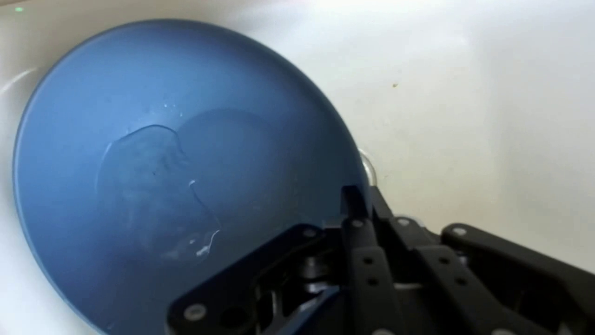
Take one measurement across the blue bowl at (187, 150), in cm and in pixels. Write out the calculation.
Physical size ≈ 15.7 cm
Opposite edges: (32, 250), (297, 69)
Size in pixels = √((297 − 32)² + (250 − 69)²) = 321 px
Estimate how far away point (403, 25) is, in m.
0.446
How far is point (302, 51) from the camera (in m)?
0.414
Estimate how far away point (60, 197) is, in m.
0.179
